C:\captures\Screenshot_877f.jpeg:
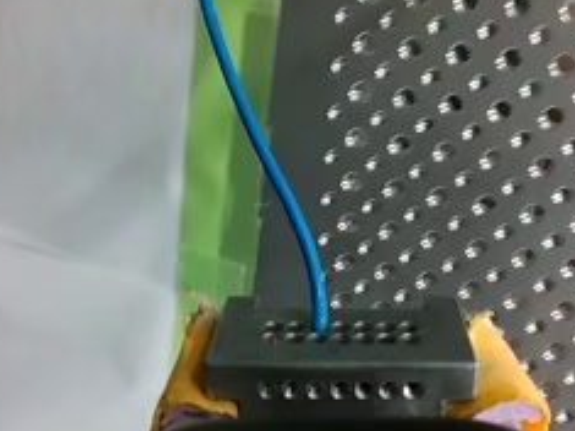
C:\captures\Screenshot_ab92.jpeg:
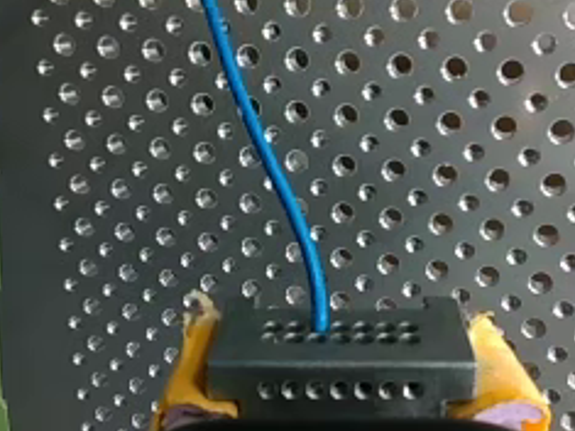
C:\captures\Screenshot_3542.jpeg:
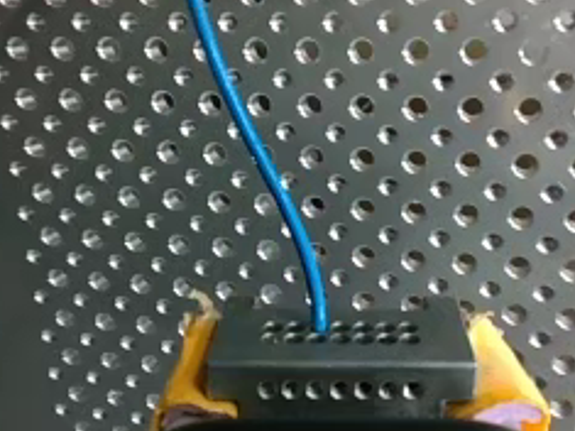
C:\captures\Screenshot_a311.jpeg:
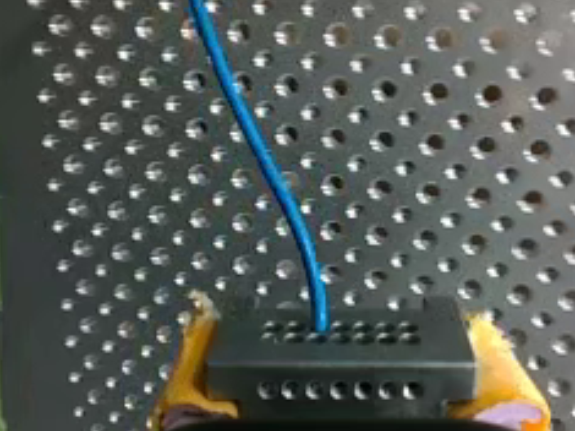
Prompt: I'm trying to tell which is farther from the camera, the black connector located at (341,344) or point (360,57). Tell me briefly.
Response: The more distant is point (360,57).

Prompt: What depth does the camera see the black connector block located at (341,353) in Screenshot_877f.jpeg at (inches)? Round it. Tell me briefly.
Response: It's about 4 inches away.

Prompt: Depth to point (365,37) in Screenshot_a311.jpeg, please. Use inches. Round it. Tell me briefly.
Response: The camera is 11 inches from point (365,37) in Screenshot_a311.jpeg.

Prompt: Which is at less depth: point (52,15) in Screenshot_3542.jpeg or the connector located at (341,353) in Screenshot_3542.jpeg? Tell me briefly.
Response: Closer: the connector located at (341,353) in Screenshot_3542.jpeg

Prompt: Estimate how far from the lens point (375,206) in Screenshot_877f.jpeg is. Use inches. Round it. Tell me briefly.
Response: Depth: 13 inches.

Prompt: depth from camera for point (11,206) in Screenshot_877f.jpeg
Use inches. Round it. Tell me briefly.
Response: About 17 inches.

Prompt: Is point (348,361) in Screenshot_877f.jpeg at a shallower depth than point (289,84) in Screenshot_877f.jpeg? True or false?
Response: True.

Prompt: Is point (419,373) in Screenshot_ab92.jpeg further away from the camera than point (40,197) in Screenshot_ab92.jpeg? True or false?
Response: False.

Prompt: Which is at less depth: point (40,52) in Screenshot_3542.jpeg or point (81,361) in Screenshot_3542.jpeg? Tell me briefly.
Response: Point (40,52) in Screenshot_3542.jpeg is closer.

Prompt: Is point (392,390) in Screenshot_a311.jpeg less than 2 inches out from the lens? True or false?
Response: False.

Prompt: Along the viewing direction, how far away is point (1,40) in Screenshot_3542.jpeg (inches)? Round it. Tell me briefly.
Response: 12 inches.

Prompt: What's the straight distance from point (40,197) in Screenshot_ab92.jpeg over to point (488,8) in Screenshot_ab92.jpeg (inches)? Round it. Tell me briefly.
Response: Estimated: 8 inches.

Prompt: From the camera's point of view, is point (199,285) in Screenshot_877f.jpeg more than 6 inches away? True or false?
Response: True.

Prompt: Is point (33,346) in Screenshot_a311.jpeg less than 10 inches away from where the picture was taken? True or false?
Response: False.

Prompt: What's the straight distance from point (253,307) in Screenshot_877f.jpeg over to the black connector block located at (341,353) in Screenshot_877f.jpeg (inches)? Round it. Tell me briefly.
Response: It comes to 1 inch.

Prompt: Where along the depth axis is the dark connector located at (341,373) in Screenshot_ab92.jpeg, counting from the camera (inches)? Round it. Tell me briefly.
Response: 4 inches, roughly.

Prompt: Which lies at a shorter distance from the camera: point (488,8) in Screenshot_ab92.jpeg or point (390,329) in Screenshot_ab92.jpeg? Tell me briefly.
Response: Pretty sure it's point (390,329) in Screenshot_ab92.jpeg.

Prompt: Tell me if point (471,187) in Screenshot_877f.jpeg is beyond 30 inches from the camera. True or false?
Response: False.

